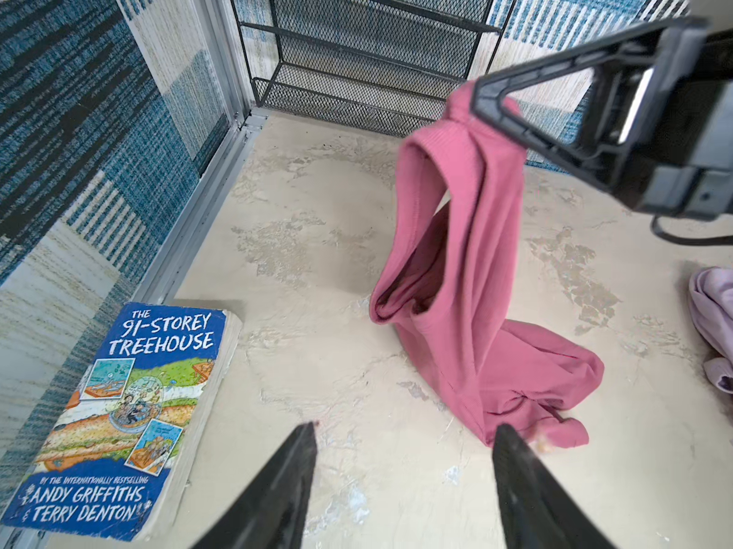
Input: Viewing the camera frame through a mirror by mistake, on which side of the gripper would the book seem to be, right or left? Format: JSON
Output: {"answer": "right"}
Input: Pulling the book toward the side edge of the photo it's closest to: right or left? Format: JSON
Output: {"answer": "left"}
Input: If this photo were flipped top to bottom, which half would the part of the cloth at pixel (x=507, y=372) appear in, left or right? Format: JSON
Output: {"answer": "right"}
